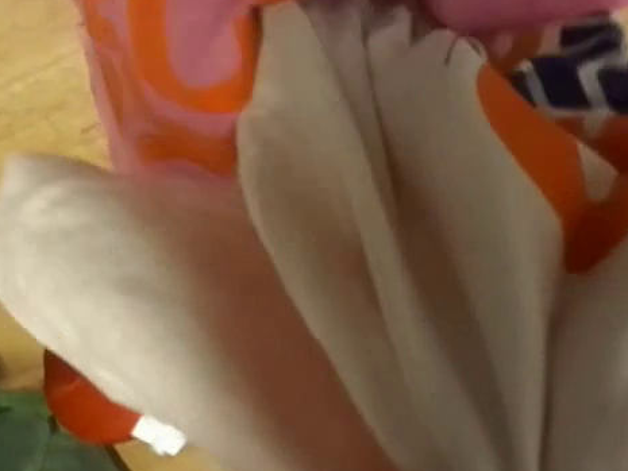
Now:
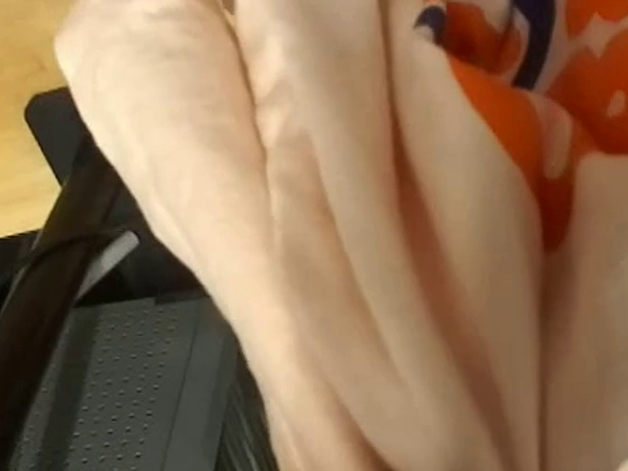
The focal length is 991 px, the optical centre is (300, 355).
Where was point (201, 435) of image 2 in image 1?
out of view
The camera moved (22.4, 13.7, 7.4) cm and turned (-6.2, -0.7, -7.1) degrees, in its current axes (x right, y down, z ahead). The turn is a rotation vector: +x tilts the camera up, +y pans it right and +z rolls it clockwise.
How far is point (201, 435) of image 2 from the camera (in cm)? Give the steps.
Match in image 1: out of view, so can't triangulate
Depth ≈ 130.4 cm
